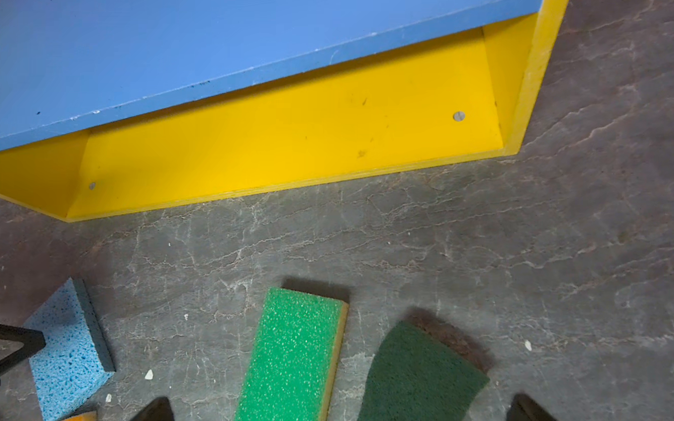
how far is it pixel (648, 16) to pixel (510, 189)
(in meters) Reply in plain English.
approx 0.183 m
how far is it pixel (652, 215) to pixel (294, 229)
(in meters) Reply in plain English.
approx 0.275 m
how far is it pixel (63, 92) to pixel (590, 141)
(in meters) Reply in plain English.
approx 0.406 m
distance camera pixel (294, 229)
(in meters) Reply in plain English.
Close to 0.323 m.
Estimate depth: pixel (626, 54). (in meters) Reply in plain English.
That's 0.287 m.
Quick one: depth of pixel (652, 215)? (in meters) Reply in plain English.
Approximately 0.241 m.
